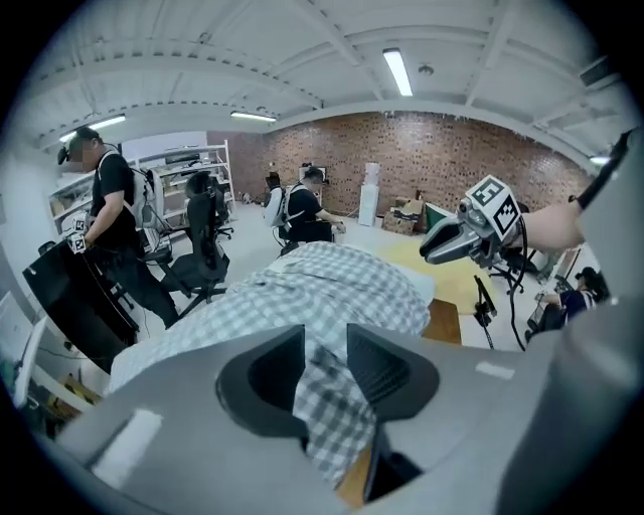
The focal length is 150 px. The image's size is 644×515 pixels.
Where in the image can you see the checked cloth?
[333, 401]

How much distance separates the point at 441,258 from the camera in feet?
0.75

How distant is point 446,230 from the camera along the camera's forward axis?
0.835 ft

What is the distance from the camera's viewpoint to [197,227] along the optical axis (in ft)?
2.72

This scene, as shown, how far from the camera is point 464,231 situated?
0.21 metres

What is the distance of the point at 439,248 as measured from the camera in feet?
0.77

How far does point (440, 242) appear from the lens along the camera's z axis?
0.27 m

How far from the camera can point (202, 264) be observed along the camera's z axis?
3.082 feet

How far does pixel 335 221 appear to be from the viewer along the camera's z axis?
1653 millimetres
